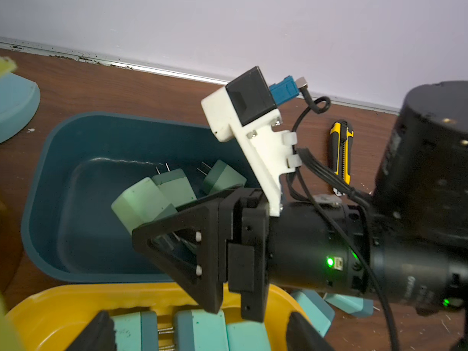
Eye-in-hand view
What distance along the pointing axis separates the jaws from the yellow tray at (68, 318) (inches)?
About 3.2 inches
What's the horizontal offset of the yellow tray at (68, 318) from the tool tip in this view (inches)?
Left: 4.3 inches
